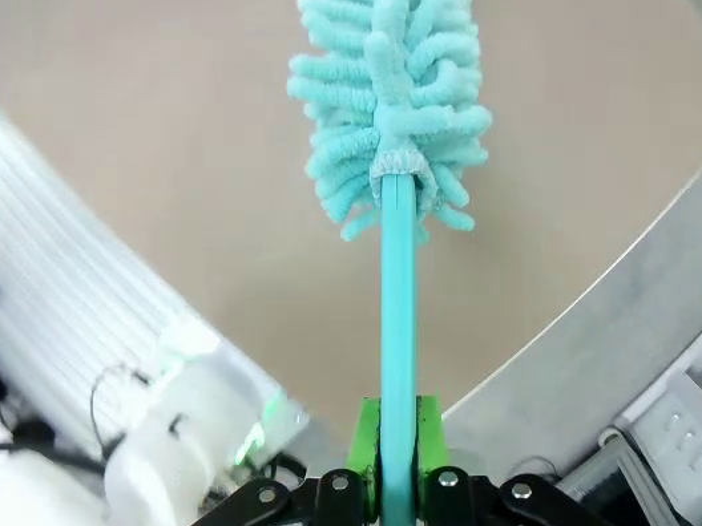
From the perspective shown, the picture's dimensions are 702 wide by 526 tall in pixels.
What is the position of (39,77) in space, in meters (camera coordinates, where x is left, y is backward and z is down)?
(0.363, -0.446, -0.218)

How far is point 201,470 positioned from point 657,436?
1.383m

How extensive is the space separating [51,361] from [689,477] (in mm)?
1565

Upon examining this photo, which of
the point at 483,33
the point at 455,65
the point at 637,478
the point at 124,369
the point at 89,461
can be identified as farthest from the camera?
the point at 637,478

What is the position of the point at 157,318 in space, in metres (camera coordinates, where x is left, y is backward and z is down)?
(0.279, -0.650, 0.077)

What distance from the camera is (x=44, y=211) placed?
63.6cm

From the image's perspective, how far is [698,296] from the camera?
4.110 ft

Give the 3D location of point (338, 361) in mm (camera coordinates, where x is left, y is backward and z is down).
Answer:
(13, -481, 100)

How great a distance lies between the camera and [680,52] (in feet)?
1.182

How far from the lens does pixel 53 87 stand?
0.447 meters

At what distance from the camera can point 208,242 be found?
46.7 cm

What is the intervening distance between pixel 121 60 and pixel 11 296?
1.655ft

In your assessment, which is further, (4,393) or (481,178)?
(4,393)

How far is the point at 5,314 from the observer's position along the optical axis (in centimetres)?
69.5

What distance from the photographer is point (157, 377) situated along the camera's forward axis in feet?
2.137

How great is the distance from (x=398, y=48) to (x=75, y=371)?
2.543 ft

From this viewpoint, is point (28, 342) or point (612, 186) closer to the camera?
point (612, 186)

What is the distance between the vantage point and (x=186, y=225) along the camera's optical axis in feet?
1.527

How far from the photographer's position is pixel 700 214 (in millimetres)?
1193

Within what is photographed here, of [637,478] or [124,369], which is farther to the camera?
[637,478]

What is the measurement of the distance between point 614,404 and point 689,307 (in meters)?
0.407

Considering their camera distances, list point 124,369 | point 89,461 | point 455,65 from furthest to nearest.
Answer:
1. point 89,461
2. point 124,369
3. point 455,65

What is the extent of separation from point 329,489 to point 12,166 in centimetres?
78.2
